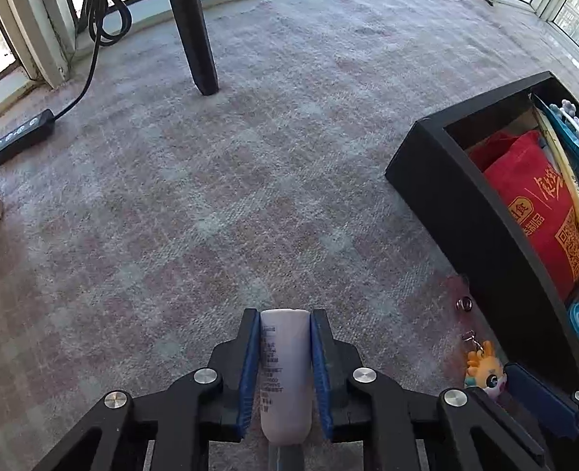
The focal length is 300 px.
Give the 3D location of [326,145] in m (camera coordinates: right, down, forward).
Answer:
(0.022, -0.053, 0.169)

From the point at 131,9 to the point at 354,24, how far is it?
0.725 feet

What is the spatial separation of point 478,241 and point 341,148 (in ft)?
0.306

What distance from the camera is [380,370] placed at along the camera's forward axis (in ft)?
0.402

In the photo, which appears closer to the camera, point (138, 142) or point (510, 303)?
point (510, 303)

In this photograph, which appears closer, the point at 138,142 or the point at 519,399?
the point at 519,399

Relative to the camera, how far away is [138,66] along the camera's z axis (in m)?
0.187

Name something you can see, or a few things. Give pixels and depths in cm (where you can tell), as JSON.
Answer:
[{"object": "tripod leg", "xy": [194, 31], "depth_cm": 14.4}, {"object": "checked grey-pink carpet", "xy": [203, 221], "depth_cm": 14.2}, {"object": "power strip", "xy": [21, 138]}]

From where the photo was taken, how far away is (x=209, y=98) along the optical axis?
6.91 inches

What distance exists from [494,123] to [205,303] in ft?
0.690

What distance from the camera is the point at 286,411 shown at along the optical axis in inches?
3.98

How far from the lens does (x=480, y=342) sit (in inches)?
5.19

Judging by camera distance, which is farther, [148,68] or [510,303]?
[148,68]

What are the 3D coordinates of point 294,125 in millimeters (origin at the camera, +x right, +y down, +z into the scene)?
(3, -67, 173)

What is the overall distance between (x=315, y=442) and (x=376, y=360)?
0.154 ft

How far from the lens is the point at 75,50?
176mm

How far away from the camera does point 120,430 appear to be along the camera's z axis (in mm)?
50

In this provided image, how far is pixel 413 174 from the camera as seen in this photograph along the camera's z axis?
5.63 inches
